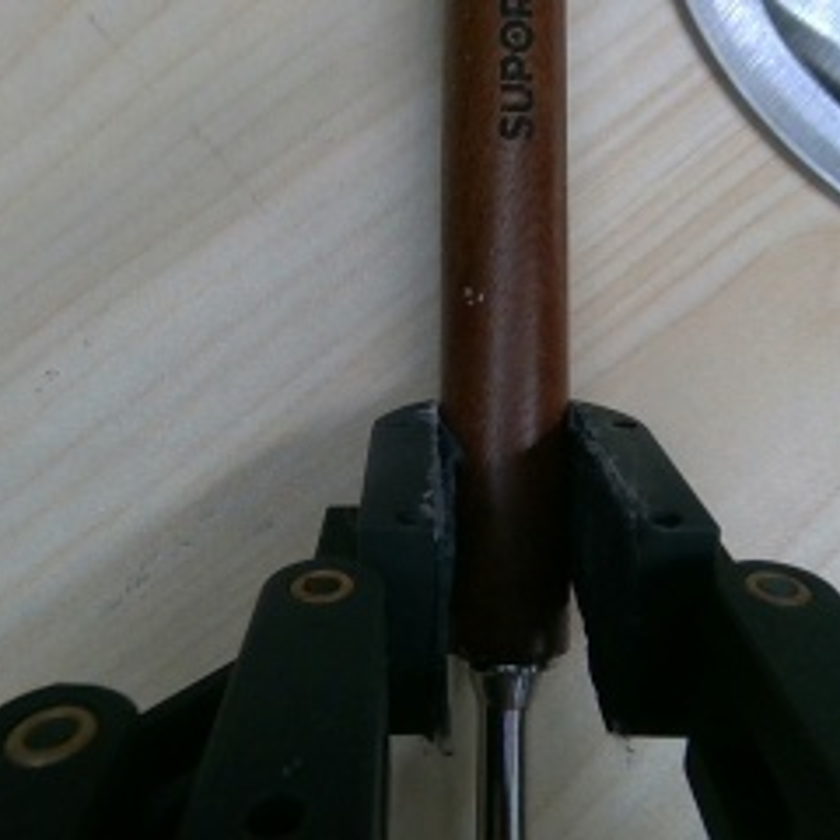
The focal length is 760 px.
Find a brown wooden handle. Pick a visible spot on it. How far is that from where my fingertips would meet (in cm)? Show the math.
Where the fingertips would meet: pixel (502, 470), depth ≈ 11.4 cm
Brown wooden handle: pixel (495, 428), depth ≈ 9.1 cm
Ahead = object depth − fingertip depth = 9.1 − 11.4 = -2.3 cm
Right of the fingertips ≈ -0.3 cm
Down from the fingertips ≈ -0.6 cm
Total distance = √(ahead² + right² + down²) = √((-2.3)² + (-0.3)² + (-0.6)²) = 2.4 cm
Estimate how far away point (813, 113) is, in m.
0.123
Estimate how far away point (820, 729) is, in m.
0.053
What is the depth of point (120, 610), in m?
0.111
